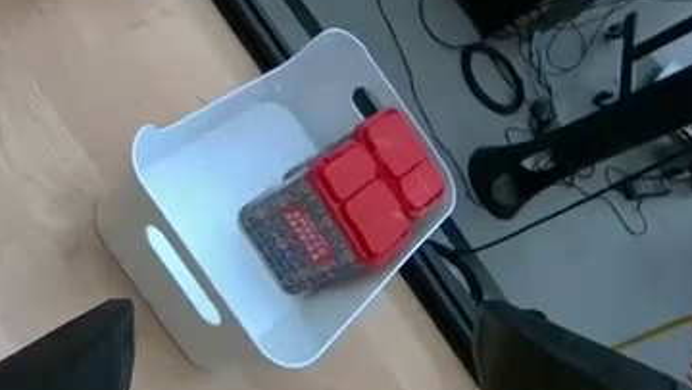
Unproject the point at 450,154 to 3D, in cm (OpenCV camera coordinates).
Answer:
(32.4, -12.8, 208.0)

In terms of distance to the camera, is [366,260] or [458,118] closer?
[366,260]

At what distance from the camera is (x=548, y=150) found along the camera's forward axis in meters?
2.028

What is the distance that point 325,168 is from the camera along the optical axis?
0.340 metres

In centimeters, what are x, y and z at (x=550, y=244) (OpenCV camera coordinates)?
(68.1, 17.2, 224.2)

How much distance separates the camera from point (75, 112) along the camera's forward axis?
0.349 meters

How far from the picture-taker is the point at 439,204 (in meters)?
0.401

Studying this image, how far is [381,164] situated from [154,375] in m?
0.177

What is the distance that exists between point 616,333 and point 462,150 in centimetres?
84.3

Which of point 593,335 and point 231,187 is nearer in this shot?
point 231,187

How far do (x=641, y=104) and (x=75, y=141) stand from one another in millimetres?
1759

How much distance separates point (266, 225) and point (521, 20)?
2.243 m

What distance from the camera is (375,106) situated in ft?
1.389

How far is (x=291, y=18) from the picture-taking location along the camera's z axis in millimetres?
1835

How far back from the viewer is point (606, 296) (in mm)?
2342

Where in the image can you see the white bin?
[202, 250]

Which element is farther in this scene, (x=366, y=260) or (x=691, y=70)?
(x=691, y=70)

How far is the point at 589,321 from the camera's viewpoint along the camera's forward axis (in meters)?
2.218
